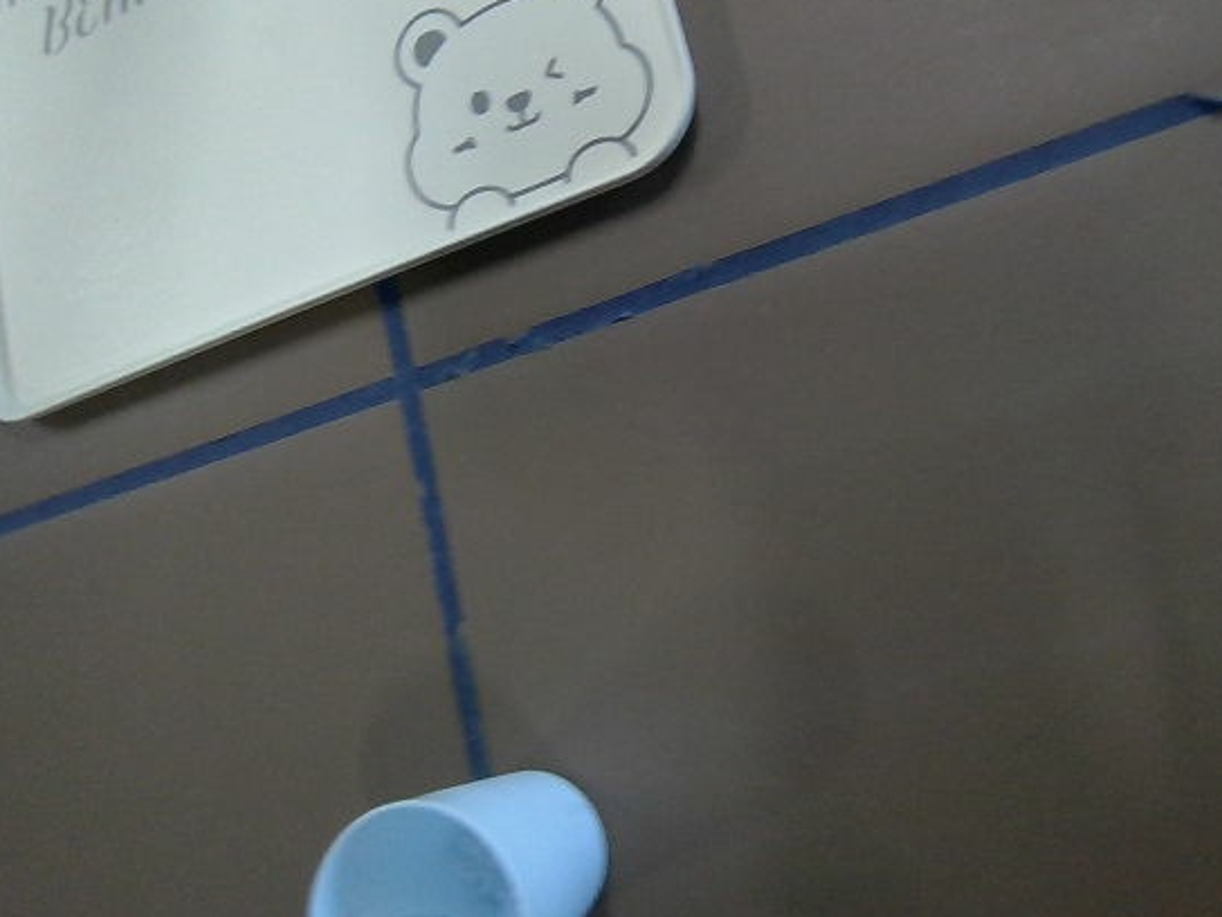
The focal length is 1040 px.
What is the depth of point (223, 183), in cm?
47.2
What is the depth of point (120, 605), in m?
0.467
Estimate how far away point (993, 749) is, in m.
0.343
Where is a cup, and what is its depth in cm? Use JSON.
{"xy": [508, 846], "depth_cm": 32.0}
